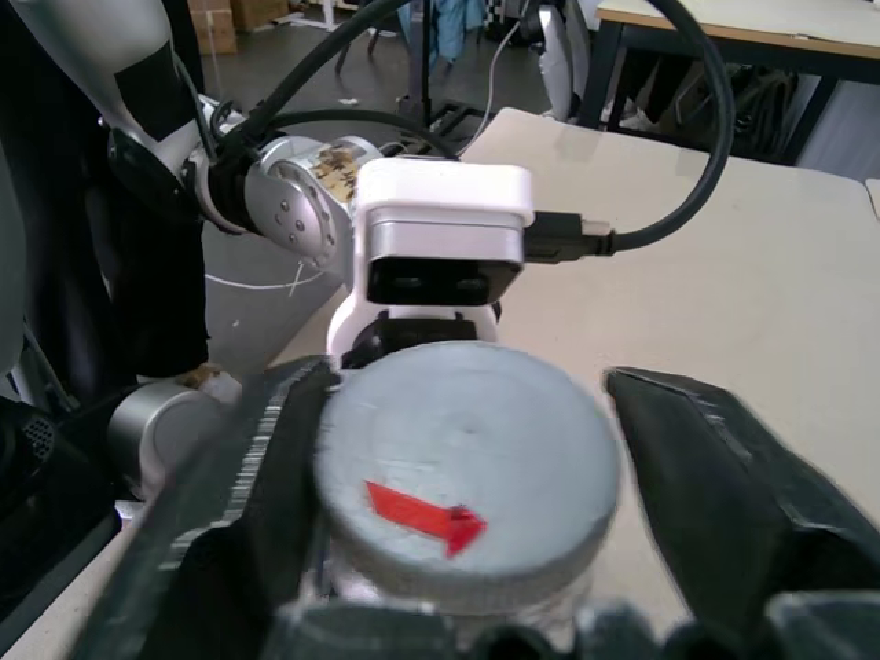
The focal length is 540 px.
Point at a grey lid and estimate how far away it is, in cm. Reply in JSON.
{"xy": [475, 425], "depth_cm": 8.5}
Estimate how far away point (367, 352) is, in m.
0.175
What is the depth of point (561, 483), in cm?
7.9
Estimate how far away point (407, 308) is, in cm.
17.3
